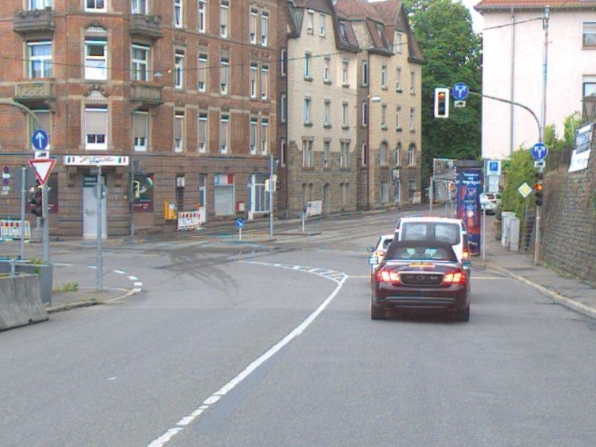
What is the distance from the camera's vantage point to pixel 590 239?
123 ft

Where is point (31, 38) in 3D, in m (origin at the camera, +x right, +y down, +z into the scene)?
(-14.85, -9.87, 73.34)

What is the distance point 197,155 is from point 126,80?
9.15m

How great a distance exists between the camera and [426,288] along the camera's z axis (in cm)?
2235

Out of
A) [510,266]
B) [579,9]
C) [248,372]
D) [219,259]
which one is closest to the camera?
[248,372]

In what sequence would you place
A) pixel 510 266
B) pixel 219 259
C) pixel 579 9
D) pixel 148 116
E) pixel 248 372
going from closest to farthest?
pixel 248 372
pixel 510 266
pixel 219 259
pixel 579 9
pixel 148 116

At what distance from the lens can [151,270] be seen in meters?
49.6

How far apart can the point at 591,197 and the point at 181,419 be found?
1193 inches

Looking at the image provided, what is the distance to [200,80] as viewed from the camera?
265ft

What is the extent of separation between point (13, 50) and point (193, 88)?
1117 cm

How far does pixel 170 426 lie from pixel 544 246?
133 ft

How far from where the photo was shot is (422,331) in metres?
20.3

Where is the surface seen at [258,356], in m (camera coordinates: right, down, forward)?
(-0.49, 1.58, 16.01)

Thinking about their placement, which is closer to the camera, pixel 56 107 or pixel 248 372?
pixel 248 372

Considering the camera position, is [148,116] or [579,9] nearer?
[579,9]

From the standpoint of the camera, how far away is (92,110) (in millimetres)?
71422

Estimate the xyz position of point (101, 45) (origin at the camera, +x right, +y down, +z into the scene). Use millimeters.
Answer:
(-10727, -9298, 71446)

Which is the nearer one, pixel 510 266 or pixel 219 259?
pixel 510 266

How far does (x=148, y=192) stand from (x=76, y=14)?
1078 cm

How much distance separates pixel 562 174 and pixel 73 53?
108 ft

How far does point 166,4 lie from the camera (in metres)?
77.0

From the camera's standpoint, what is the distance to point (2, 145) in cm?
7514

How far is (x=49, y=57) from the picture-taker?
73.7 m
